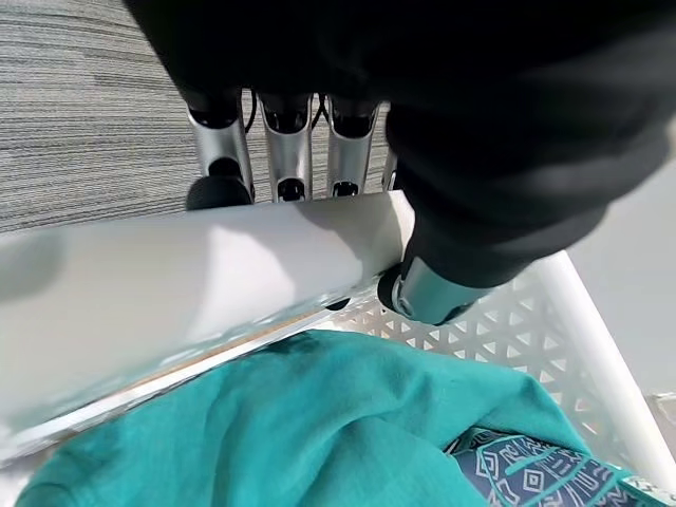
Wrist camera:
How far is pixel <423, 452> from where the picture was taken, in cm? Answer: ~12.1 cm
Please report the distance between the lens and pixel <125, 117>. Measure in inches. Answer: ~26.0 in
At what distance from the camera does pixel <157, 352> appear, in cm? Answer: ~6.8 cm
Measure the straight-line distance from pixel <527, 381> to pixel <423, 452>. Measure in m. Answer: ~0.067 m
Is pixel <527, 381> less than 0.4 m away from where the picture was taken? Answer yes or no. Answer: Yes
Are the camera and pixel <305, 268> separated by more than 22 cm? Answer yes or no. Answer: No
